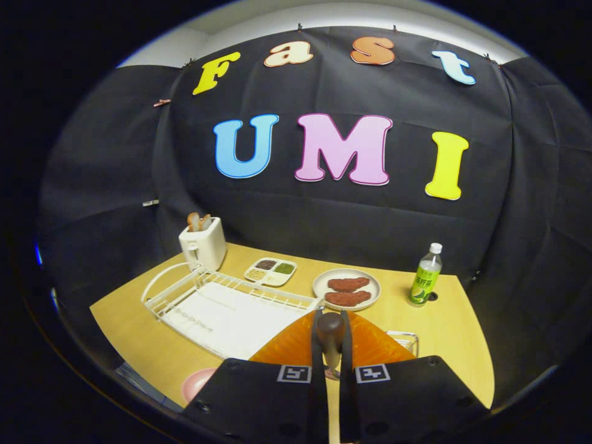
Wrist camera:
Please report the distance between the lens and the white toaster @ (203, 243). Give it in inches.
Looks like 22.4 in.
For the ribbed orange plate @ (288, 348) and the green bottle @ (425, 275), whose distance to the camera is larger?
The green bottle is farther.
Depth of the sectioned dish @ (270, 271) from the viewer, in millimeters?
That's 623 mm.
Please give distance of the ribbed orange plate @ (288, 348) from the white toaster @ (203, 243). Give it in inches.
Straight line: 21.9 in.
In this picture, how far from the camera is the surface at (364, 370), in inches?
About 2.2 in.
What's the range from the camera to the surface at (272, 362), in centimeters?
The camera is 7.4 cm from the surface at (272, 362).
